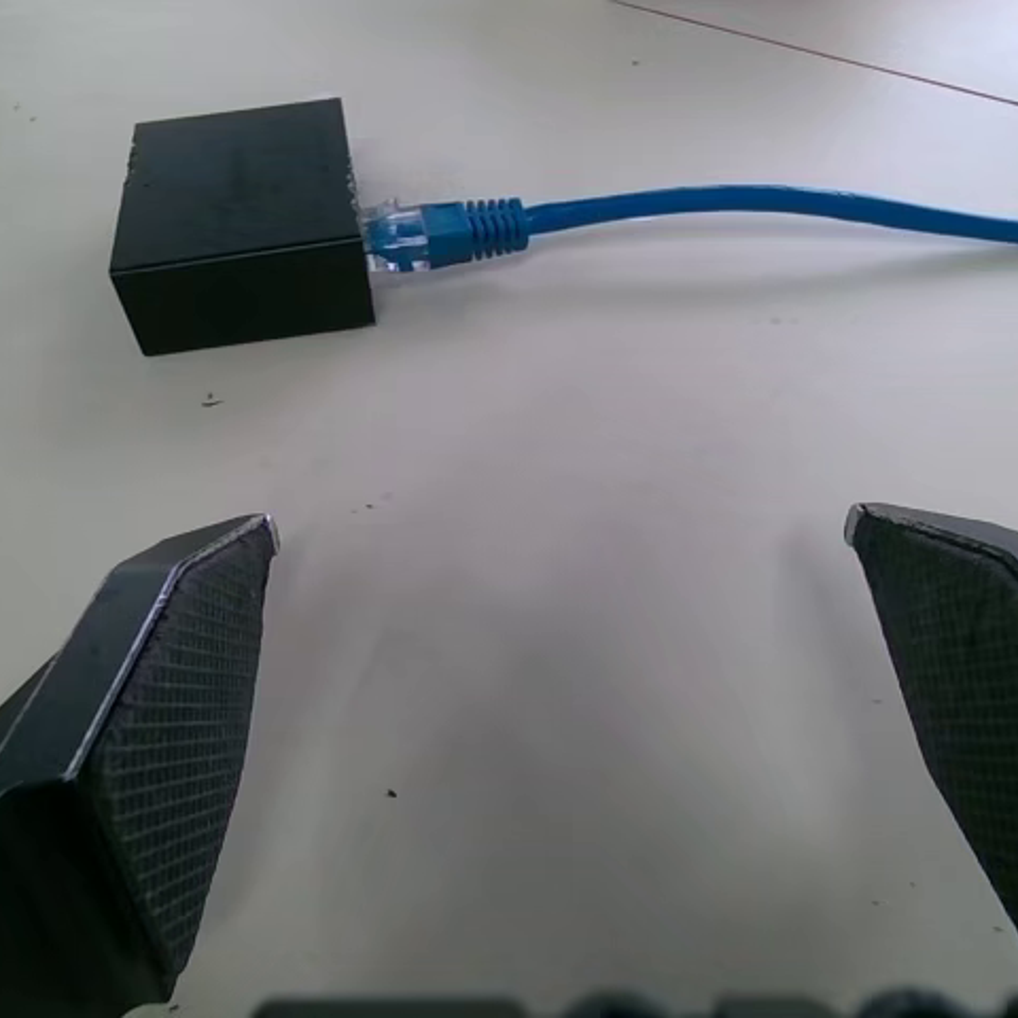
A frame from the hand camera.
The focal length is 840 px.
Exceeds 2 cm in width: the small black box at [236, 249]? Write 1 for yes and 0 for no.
1
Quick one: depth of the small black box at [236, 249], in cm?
Around 13.8 cm
